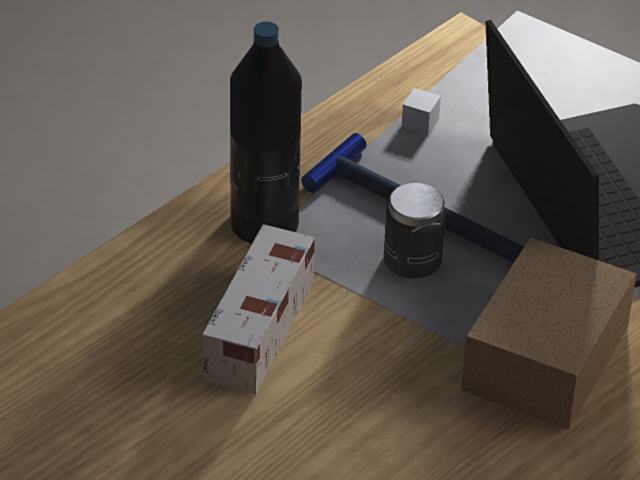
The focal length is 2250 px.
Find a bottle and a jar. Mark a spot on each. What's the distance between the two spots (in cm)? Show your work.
Bottle: at (265, 137), depth ~ 274.8 cm
Jar: at (414, 230), depth ~ 276.9 cm
Difference in the image plane ~ 21.5 cm
Depth difference = 276.9 - 274.8 = 2.1 cm
Total distance = sqrt(difference in the image plane**2 + depth difference**2) = sqrt(21.5**2 + 2.1**2) = 21.6 cm
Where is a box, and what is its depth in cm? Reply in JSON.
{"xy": [258, 309], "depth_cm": 267.1}
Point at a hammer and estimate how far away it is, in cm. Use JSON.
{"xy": [386, 187], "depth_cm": 292.1}
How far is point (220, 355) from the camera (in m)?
2.651
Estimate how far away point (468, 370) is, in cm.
265.9
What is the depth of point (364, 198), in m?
2.940
